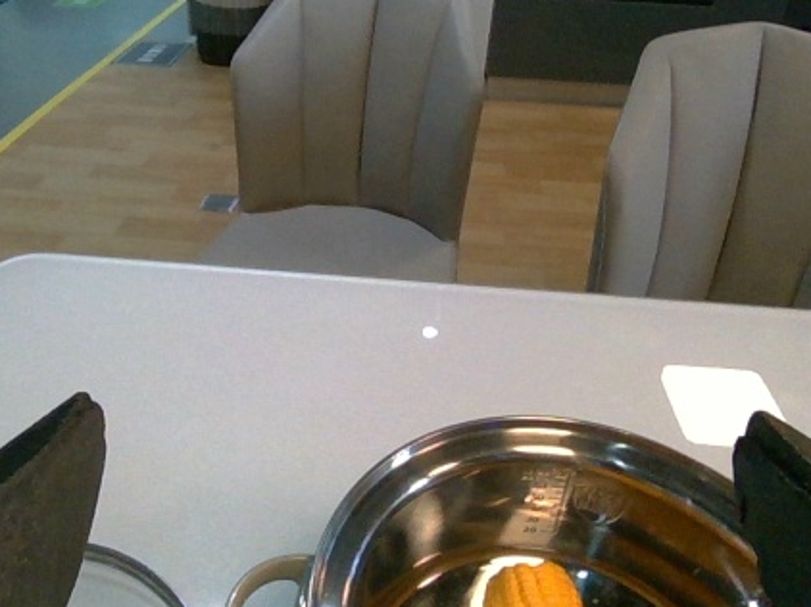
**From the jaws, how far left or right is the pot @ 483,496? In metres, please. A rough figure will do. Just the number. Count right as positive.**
0.06

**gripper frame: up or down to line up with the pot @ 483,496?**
down

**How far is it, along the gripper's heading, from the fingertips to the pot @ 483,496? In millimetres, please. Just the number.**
206

